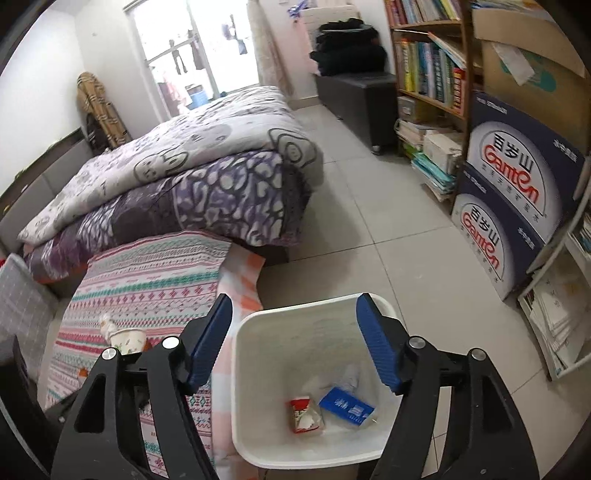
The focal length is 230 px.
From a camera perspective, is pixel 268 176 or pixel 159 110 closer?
pixel 268 176

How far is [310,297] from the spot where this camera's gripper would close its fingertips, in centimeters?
50.1

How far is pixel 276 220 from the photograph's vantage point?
509 millimetres

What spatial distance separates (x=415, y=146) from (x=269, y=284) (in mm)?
791

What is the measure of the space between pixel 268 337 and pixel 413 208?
2.277 ft

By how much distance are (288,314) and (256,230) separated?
8.85 inches

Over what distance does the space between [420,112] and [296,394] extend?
105.5 centimetres

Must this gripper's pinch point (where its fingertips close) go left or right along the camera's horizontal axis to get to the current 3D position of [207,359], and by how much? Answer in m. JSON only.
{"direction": "left", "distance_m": 0.039}

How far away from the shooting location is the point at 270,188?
49.5 cm

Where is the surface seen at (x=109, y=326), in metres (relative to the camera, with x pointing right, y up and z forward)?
(-0.368, -0.168, 0.313)

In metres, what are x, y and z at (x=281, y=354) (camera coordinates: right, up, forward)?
(-0.028, -0.216, 0.398)

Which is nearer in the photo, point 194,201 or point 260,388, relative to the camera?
point 260,388

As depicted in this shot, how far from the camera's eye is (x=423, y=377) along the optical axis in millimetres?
57

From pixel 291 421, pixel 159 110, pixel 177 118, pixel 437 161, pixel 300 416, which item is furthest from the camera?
pixel 159 110

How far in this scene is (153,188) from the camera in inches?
20.55

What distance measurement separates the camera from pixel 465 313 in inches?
18.04

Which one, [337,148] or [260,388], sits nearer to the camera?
[260,388]

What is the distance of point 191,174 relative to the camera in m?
0.505

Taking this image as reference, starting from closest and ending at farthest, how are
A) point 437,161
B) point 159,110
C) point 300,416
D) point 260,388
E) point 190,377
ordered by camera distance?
1. point 190,377
2. point 260,388
3. point 300,416
4. point 437,161
5. point 159,110

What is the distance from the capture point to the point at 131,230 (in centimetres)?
52.7

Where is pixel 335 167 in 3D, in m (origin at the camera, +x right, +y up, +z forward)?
(0.194, 0.360, 1.064)

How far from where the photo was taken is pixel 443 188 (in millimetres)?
641

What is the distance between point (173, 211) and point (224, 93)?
7.366ft

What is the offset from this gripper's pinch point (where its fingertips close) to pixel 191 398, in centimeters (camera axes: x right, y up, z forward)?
(-14.5, -18.0, 10.6)

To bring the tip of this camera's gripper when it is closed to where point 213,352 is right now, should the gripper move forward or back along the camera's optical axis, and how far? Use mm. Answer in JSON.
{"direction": "back", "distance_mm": 40}

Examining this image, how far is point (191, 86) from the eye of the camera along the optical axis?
1921mm

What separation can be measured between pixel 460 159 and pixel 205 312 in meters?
0.800
